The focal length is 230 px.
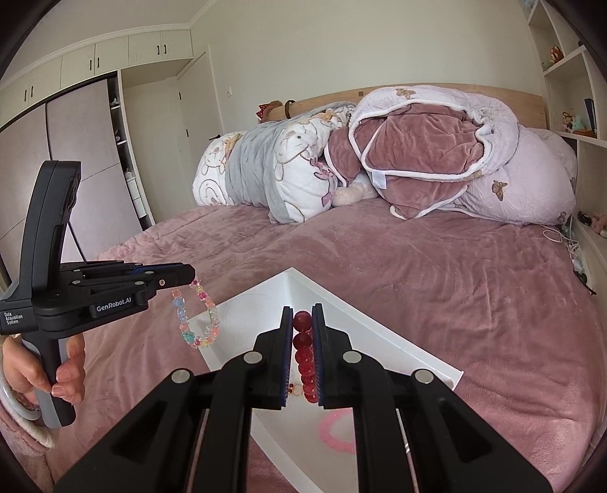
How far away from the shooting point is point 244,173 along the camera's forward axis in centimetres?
100.9

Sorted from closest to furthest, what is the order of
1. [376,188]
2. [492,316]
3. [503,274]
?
[492,316] → [503,274] → [376,188]

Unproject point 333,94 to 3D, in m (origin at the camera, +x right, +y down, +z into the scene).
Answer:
(0.179, -0.944, 1.154)

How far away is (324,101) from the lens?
1.187 m

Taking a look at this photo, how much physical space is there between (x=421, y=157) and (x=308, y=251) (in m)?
0.435

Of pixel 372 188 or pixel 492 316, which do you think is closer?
pixel 492 316

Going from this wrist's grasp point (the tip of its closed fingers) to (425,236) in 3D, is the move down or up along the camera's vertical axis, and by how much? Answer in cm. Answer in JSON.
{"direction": "up", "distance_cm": 7.9}

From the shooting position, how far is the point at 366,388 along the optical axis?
0.062 m

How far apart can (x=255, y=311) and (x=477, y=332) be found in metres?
0.376

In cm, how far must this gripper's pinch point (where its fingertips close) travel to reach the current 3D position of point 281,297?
24.8

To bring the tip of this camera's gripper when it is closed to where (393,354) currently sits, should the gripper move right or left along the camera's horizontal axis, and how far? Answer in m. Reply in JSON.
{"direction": "right", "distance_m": 0.098}

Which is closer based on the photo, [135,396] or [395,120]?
[135,396]

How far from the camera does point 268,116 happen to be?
1.478 m

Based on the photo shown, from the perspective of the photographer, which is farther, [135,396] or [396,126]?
[396,126]

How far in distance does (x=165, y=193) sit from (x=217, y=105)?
126.7 centimetres

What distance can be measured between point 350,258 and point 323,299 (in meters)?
0.245

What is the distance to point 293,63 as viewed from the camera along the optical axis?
122.1cm

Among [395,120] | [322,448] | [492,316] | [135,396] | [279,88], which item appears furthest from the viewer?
[279,88]

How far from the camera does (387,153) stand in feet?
2.120

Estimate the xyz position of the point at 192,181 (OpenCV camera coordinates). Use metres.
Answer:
(-1.451, -0.928, 2.699)

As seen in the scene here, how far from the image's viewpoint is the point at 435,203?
672mm

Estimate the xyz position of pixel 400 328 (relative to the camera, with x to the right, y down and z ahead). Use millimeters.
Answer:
(164, 131, 357)

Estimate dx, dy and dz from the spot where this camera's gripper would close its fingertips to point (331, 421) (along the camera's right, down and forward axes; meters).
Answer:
(0.034, 0.176, 0.106)

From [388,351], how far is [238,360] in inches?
8.19

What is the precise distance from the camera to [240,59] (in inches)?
56.38

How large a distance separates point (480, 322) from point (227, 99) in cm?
236.4

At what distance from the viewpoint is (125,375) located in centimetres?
25.8
